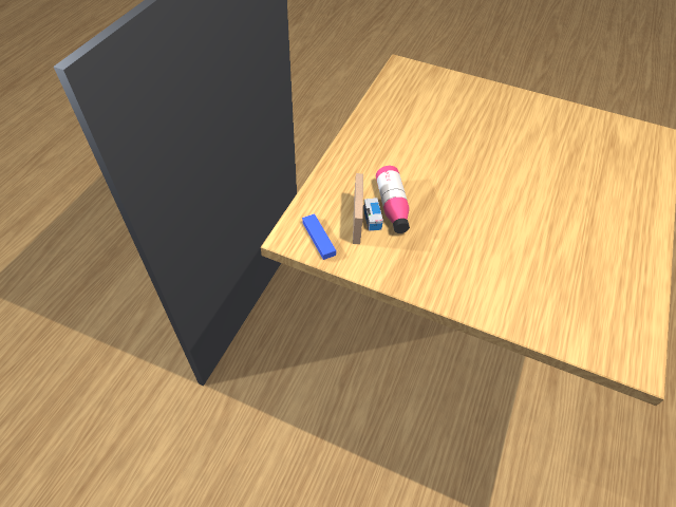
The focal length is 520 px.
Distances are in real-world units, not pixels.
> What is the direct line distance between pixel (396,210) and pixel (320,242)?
16 centimeters
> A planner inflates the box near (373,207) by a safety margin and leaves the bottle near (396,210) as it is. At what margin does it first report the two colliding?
1 centimeter
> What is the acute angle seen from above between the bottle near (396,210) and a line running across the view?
82°
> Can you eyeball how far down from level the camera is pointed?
53°
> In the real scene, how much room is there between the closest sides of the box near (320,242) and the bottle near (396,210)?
12 centimeters
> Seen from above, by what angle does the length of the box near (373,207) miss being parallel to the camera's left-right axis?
82°
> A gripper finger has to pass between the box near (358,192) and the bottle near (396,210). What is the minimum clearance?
4 centimeters
